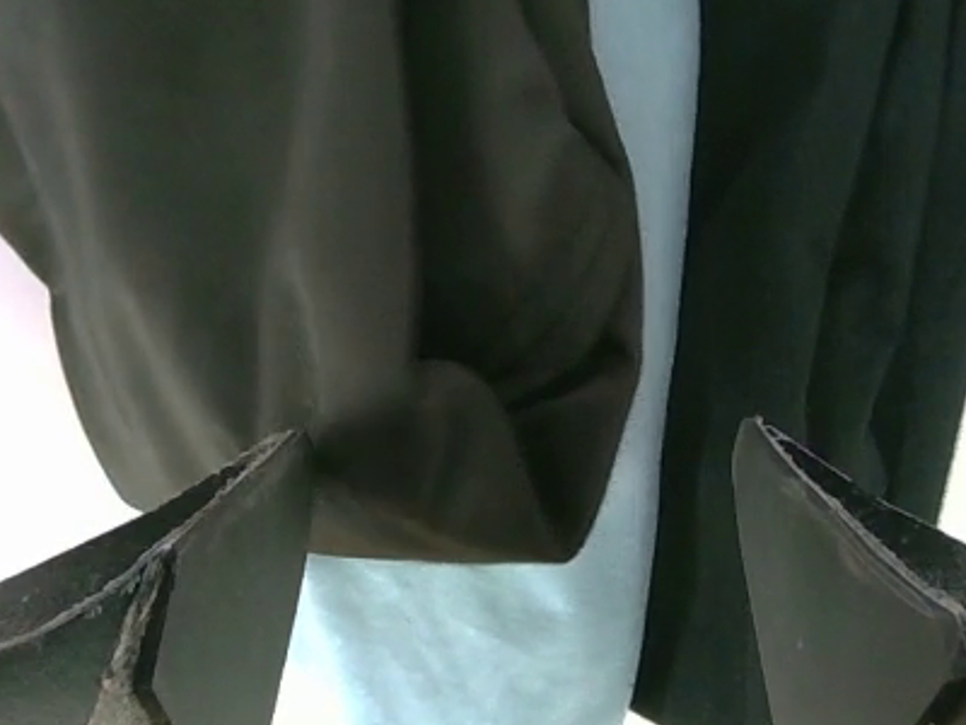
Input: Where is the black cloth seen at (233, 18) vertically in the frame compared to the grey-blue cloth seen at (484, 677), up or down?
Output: up
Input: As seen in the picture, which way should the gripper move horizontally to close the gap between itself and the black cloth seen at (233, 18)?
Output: left
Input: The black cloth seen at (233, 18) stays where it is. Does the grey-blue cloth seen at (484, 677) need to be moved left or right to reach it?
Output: left
